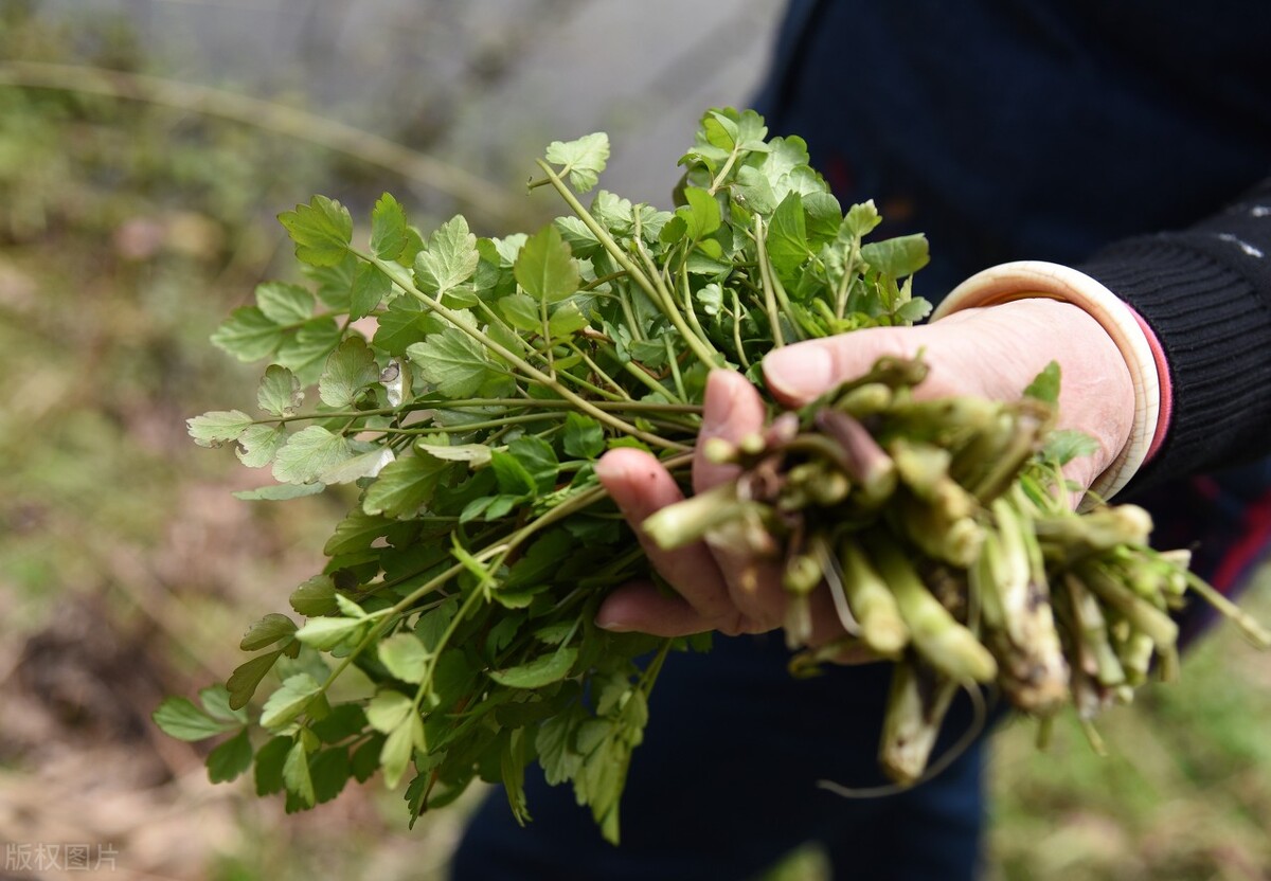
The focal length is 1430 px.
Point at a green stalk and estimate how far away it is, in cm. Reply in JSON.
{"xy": [511, 356], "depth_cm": 39.0}
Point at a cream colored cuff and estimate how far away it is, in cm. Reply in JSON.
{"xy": [1099, 311], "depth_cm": 41.1}
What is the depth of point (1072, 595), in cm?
34.7
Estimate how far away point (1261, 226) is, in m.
0.471
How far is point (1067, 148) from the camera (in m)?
0.558
